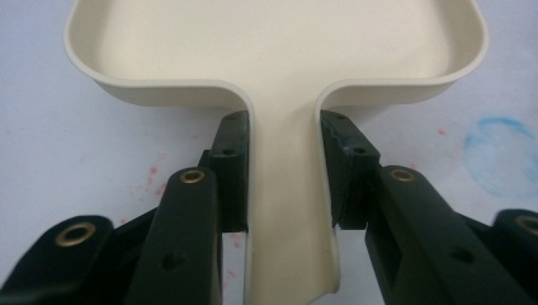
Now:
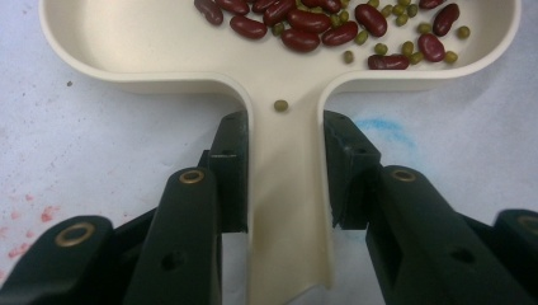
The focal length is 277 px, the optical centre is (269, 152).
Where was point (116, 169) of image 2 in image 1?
hidden
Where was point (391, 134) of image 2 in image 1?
[515, 129]
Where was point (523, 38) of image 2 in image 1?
out of view
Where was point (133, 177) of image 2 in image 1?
hidden
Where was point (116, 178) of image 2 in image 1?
hidden
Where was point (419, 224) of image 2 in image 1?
on the gripper
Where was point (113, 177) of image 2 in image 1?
hidden
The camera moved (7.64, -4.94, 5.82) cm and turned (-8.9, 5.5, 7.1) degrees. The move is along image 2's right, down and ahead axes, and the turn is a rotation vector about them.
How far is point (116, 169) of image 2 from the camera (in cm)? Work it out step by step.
Same point in image 1: hidden, so can't triangulate
Depth by eye ≈ 11.1 cm
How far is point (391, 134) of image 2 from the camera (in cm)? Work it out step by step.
Same point in image 1: (515, 129)
Lens distortion: small
With the camera's turn undone = (515, 129) rotated by (8.9, -5.5, -7.1) degrees = (471, 61)
Parallax in x = 471 − 391 = 80 px
Pixels from centre = 471 − 269 = 202 px
Depth = (focal length × move right − pixels from centre × move ahead) / parallax = (277 × 7.64 − 202 × 5.82) / 80 = (2116.28 − 1175.64) / 80 = 940.64 / 80 = 11.8 cm
